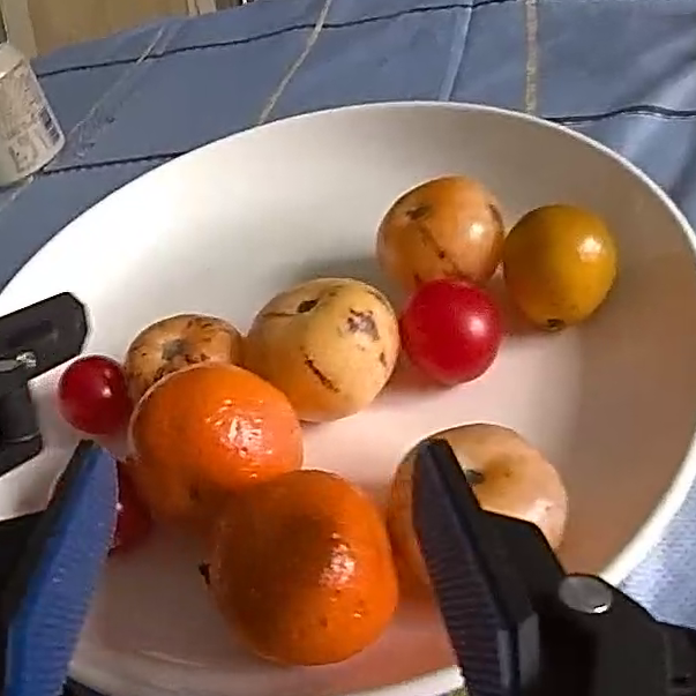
<question>Printed on a clear overhead transparency and flipped over, which side of the small yellow fruit at (558, 254) would the red fruit at (448, 321) show up on, right or left?</question>
<answer>Right</answer>
<question>Suppose you stand behind the camera facing the same way. Which shoulder, right or left, is the small yellow fruit at (558, 254) closer to?</question>
<answer>Right</answer>
